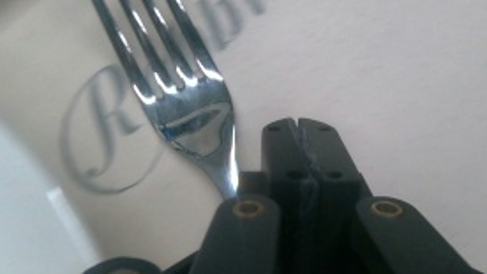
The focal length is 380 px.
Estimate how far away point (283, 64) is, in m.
0.116
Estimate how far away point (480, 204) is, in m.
0.114
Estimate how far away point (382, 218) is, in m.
0.077
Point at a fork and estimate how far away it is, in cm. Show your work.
Position in the image: (182, 98)
Endpoints: (138, 97), (211, 58)
Size in pixels = √((211 − 138)² + (97 − 58)²) = 83 px
Real size ≈ 2.5 cm
Depth = focal length × real size / size in pixels = 380 × 2.5 / 83 = 11.4 cm
